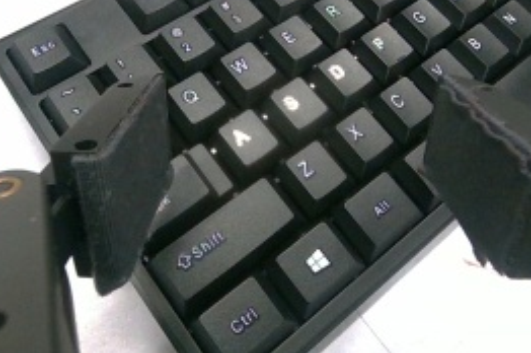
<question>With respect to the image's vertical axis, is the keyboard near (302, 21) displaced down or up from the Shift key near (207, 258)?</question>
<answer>up</answer>
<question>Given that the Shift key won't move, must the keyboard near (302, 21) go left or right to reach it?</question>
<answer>left</answer>
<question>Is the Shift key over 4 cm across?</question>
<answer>No.</answer>
